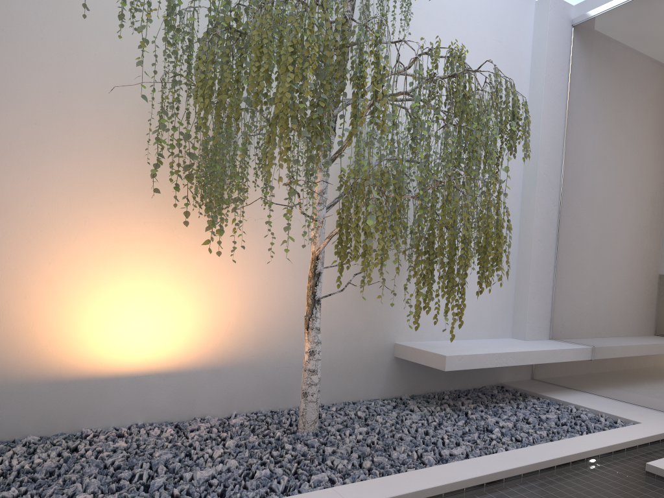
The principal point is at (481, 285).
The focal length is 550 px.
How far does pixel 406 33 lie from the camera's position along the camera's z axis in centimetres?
364

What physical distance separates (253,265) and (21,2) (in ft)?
5.58

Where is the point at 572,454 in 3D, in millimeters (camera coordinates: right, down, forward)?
(479, 890, 2881)

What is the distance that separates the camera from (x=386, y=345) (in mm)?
4057

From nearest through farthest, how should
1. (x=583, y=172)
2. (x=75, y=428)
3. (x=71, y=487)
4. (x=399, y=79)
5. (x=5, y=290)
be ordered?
(x=71, y=487) → (x=5, y=290) → (x=75, y=428) → (x=399, y=79) → (x=583, y=172)

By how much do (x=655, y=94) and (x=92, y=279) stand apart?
383cm

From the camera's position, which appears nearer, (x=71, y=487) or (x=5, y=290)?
(x=71, y=487)

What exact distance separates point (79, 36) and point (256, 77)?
4.88 ft

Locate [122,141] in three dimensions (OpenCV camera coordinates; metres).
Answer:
(-2.00, -0.79, 2.98)

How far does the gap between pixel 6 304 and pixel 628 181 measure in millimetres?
3926

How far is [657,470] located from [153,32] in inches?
143

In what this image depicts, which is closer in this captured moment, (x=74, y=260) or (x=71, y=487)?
(x=71, y=487)

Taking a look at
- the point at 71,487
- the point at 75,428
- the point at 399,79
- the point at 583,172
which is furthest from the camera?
the point at 583,172

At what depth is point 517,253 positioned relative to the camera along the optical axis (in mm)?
4808

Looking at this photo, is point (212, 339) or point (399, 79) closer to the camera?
point (212, 339)

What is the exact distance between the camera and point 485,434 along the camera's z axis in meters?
3.27

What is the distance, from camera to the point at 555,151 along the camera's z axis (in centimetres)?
477

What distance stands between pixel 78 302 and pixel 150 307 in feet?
1.08

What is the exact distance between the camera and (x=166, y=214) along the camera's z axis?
3.13 metres

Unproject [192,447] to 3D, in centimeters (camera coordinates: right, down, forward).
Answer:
(-146, 82, 275)

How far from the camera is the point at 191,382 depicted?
325cm

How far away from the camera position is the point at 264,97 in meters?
2.16

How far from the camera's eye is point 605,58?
451 cm
